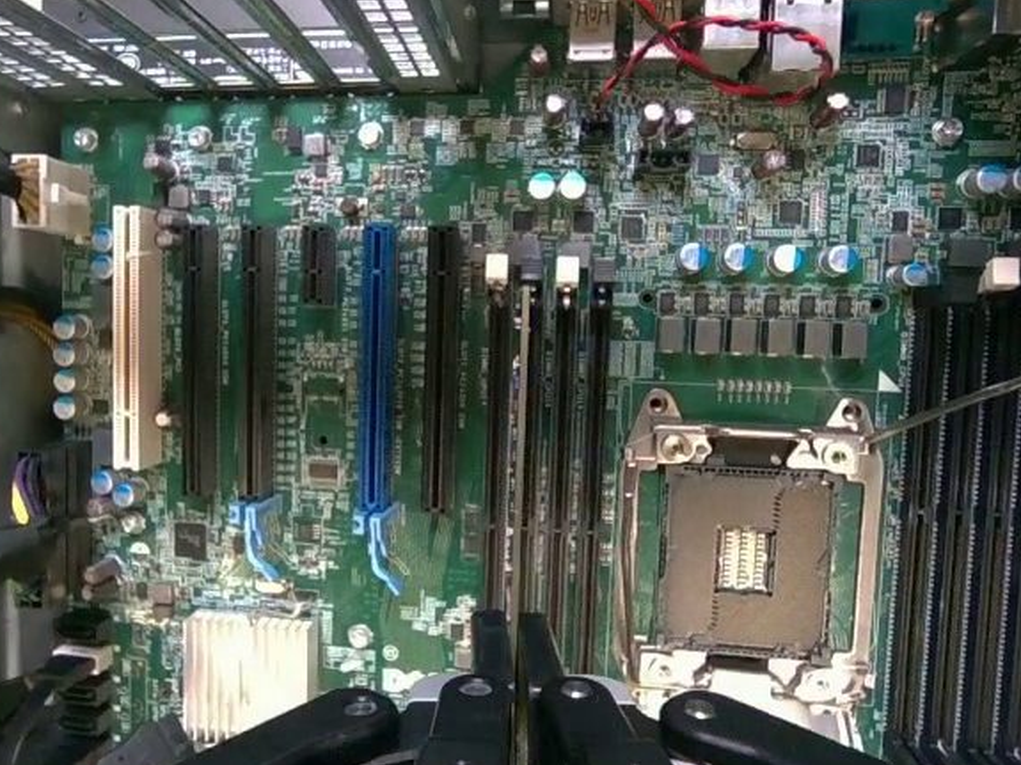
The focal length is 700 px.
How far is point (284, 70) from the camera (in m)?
0.211
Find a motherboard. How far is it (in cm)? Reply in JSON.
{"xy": [414, 361], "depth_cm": 22.8}
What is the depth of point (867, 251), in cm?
20.6
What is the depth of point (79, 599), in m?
0.249
